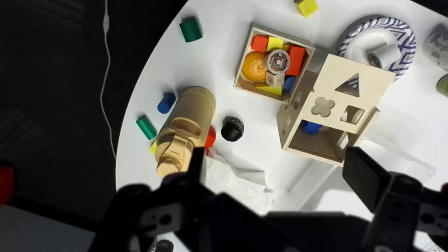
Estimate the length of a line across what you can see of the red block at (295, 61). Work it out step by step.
Physical size: about 6.1 cm
Edges: (294, 75), (297, 46)
Size in pixels = sqrt((297 - 294)^2 + (75 - 46)^2) = 29 px
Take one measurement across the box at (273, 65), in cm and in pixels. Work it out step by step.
Physical size: about 14.5 cm
Edges: (263, 96), (284, 33)
Size in pixels = sqrt((284 - 263)^2 + (96 - 33)^2) = 66 px
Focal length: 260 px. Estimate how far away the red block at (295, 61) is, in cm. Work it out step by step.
Depth = focal length * physical size / size in pixels = 260 * 6.1 / 29 = 54.7 cm
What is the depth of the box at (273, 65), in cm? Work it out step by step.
Depth = focal length * physical size / size in pixels = 260 * 14.5 / 66 = 57.1 cm
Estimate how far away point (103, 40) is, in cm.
137.5
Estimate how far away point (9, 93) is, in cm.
156.7
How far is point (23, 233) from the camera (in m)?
1.808
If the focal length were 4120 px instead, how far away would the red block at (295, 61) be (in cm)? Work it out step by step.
Depth = focal length * physical size / size in pixels = 4120 * 6.1 / 29 = 866.6 cm
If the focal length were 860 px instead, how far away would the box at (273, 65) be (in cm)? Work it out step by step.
Depth = focal length * physical size / size in pixels = 860 * 14.5 / 66 = 188.9 cm
